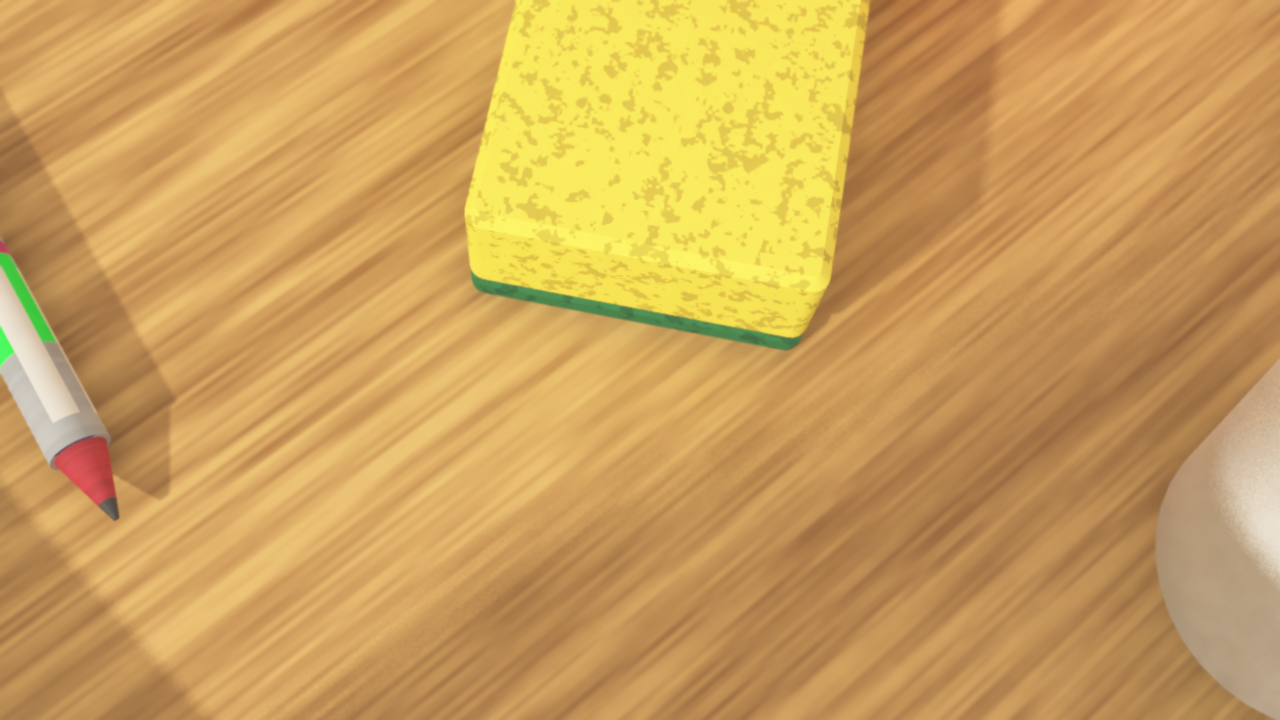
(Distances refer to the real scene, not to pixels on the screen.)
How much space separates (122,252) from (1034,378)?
17.5cm

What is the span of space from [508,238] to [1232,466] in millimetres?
123

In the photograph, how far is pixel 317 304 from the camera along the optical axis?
0.268 meters

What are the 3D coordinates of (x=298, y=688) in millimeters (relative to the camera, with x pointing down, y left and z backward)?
(56, 58, -244)

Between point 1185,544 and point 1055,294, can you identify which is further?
point 1055,294

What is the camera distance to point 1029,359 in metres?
0.274

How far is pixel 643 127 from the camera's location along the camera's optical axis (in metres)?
0.249

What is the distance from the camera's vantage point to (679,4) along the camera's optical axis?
258mm

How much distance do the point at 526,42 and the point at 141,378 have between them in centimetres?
9.3

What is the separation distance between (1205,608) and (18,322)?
0.694 feet

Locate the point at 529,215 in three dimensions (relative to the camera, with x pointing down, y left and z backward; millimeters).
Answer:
(-25, 19, -242)

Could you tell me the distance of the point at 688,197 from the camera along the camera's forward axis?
24.5cm

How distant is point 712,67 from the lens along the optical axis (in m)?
0.254

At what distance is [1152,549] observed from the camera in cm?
26.3

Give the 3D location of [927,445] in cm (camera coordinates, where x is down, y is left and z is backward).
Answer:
(1.6, -5.4, -26.7)

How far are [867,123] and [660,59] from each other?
0.182ft

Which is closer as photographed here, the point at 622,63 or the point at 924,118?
the point at 622,63

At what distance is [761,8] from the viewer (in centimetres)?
25.9

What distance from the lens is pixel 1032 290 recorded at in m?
0.279

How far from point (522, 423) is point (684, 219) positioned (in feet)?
0.164
